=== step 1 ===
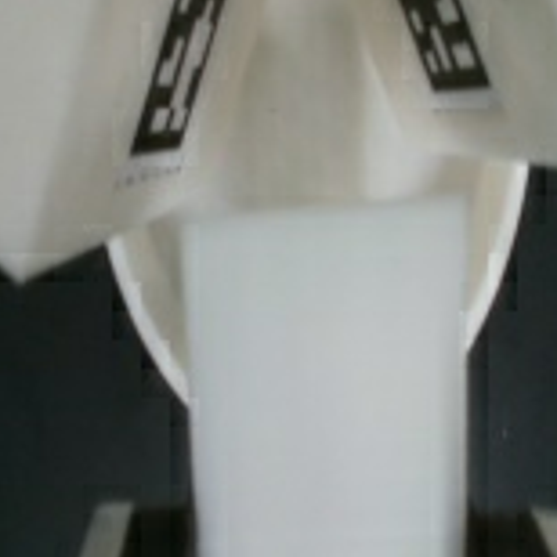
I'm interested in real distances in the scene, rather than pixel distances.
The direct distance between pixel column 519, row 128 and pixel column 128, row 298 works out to 10 centimetres.
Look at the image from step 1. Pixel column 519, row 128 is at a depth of 8 centimetres.
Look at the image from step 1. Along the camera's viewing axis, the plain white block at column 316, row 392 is 8 centimetres out.
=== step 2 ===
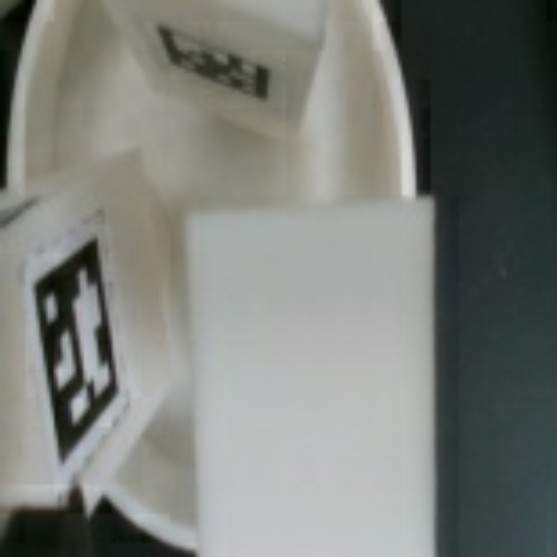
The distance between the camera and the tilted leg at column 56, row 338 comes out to 11 centimetres.
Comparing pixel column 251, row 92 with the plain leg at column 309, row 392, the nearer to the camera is the plain leg at column 309, row 392.
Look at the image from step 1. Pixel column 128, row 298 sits 15 centimetres from the camera.
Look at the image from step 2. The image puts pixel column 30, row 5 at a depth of 16 centimetres.
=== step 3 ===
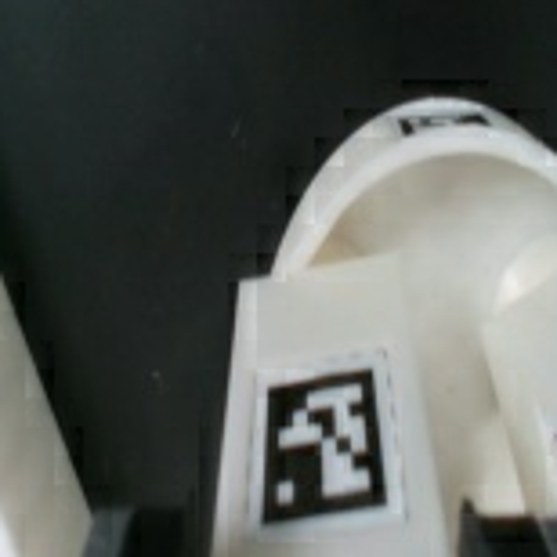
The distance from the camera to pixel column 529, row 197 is 13 centimetres.
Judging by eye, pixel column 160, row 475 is 17 centimetres from the camera.
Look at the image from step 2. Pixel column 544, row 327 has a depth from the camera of 18 centimetres.
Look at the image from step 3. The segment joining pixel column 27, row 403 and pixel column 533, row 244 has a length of 14 centimetres.
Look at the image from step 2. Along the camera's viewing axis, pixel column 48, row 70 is 15 centimetres out.
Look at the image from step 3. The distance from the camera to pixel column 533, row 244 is 14 centimetres.
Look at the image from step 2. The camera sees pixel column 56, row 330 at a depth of 11 centimetres.
